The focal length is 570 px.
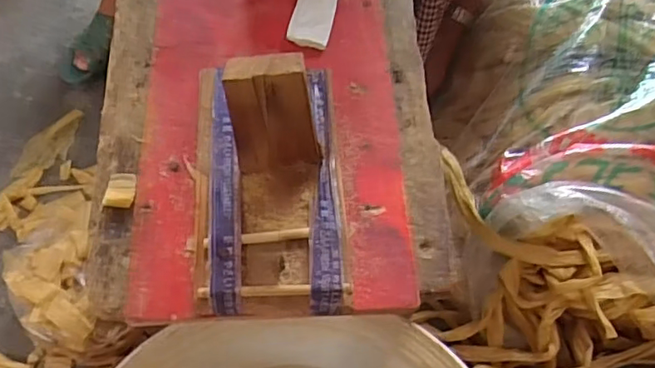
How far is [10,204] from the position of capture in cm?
80.8

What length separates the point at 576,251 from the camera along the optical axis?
2.230ft

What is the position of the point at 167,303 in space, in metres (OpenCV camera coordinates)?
(-0.091, 0.068, 0.325)

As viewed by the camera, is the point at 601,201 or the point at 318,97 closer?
the point at 318,97

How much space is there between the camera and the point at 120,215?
14.20 inches

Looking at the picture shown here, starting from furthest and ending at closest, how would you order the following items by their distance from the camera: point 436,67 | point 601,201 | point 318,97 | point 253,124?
point 436,67, point 601,201, point 318,97, point 253,124

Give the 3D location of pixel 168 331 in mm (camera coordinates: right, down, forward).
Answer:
(-110, 102, 396)

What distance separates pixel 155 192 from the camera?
1.168 ft

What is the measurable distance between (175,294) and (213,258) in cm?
3.4

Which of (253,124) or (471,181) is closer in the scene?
(253,124)

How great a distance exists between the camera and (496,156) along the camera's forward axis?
739mm

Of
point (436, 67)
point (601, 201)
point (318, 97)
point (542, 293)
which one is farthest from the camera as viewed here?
point (436, 67)

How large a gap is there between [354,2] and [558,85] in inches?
15.36

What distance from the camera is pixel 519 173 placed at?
26.46 inches

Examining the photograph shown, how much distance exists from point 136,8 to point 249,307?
262 mm

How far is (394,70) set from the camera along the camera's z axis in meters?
0.424

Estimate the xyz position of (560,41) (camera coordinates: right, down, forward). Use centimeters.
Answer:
(30.0, -18.4, 73.8)

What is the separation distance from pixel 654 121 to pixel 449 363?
1.625 ft

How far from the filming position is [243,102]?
0.301m

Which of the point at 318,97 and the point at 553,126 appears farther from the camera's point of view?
the point at 553,126

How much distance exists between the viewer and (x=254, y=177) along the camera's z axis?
344 millimetres

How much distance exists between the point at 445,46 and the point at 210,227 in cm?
58.2

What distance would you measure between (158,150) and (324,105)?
0.111 meters
